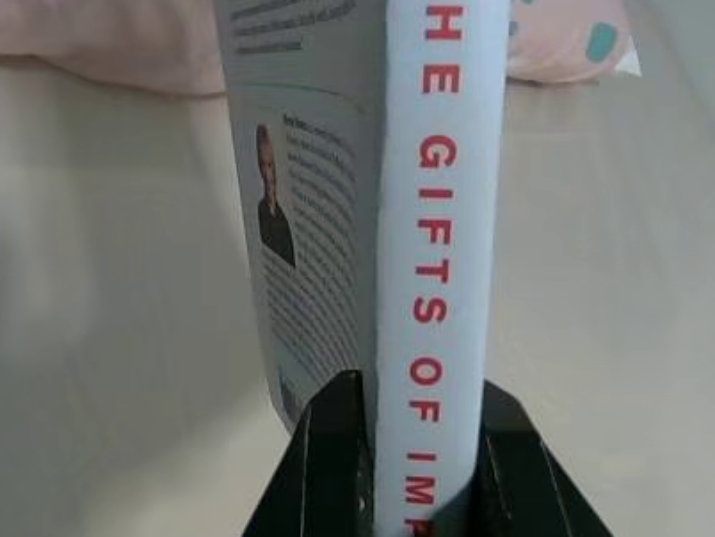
### Can you tell how far point [377, 381] is from the camera? Give it in mm.
76 millimetres

### Farther one, point [281, 13] or point [449, 93]?
point [281, 13]

### Is the distance from the camera to point [289, 400] greater than the distance to point [657, 189]? Answer yes or no.
no

### Out of point [216, 212] and point [123, 454], which one is the farther away?
point [216, 212]

